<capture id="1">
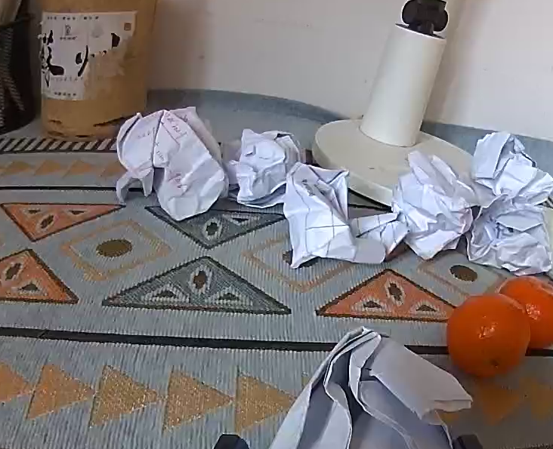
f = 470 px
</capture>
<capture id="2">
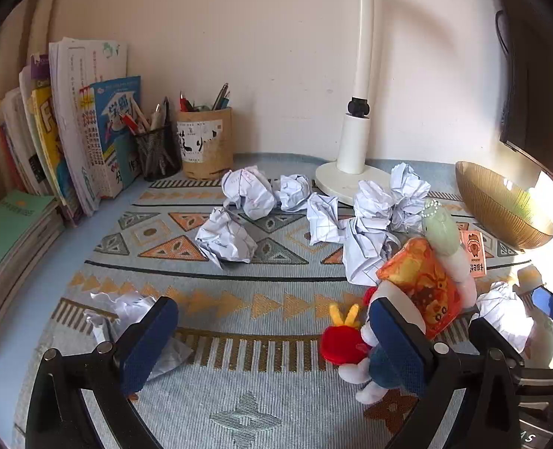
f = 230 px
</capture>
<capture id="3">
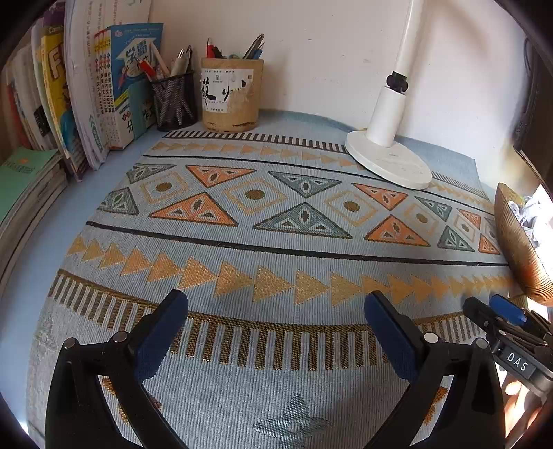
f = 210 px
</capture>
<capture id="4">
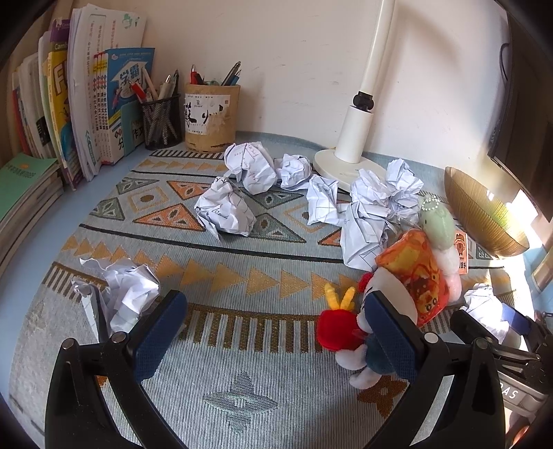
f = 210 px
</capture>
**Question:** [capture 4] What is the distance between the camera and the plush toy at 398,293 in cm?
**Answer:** around 13 centimeters

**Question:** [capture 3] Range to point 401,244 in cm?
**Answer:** around 18 centimeters

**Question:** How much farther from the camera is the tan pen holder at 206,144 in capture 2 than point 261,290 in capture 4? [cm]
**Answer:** 18 centimeters

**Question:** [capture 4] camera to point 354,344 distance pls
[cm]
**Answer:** around 11 centimeters

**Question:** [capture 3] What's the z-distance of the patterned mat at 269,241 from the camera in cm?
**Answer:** around 17 centimeters

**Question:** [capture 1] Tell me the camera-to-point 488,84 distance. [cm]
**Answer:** around 43 centimeters

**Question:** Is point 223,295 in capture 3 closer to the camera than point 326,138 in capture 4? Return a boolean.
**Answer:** true

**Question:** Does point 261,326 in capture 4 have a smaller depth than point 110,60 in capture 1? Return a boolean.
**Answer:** true

